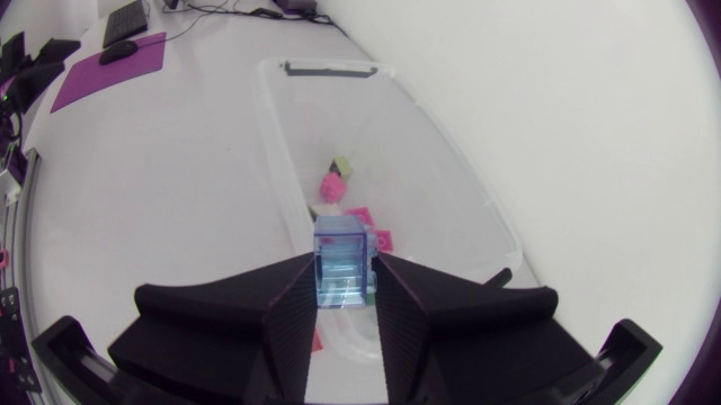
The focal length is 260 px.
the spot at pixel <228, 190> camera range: 332 mm
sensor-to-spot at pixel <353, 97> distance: 323 mm
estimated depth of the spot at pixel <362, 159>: 391 mm
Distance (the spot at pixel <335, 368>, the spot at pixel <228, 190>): 273 mm
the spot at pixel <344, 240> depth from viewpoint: 92 mm
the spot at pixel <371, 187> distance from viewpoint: 384 mm
